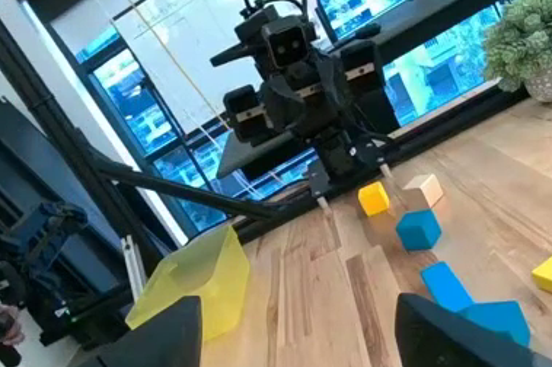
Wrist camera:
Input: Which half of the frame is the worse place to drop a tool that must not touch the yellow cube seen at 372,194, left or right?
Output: right
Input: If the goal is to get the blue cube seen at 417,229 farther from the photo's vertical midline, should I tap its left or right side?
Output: left
